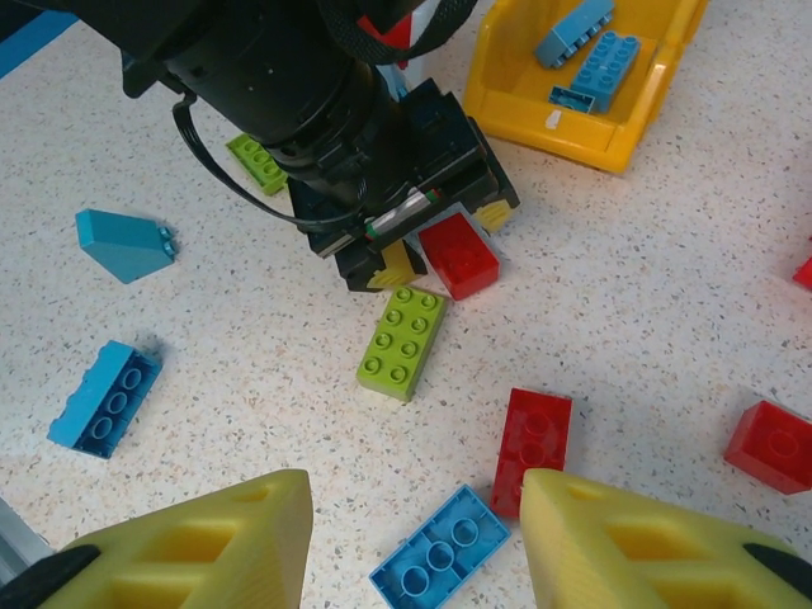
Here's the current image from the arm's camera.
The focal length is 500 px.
A scanner reads this picture one horizontal line at a time, beginning with the top line. Which of the blue plate brick at <438, 558> or the long red brick at <533, 444> does it reach first?
Answer:
the long red brick
If the photo is trimmed a little at a time from the bottom, which of the blue plate brick at <438, 558> or the long red brick at <533, 444> gets cut off first?
Answer:
the blue plate brick
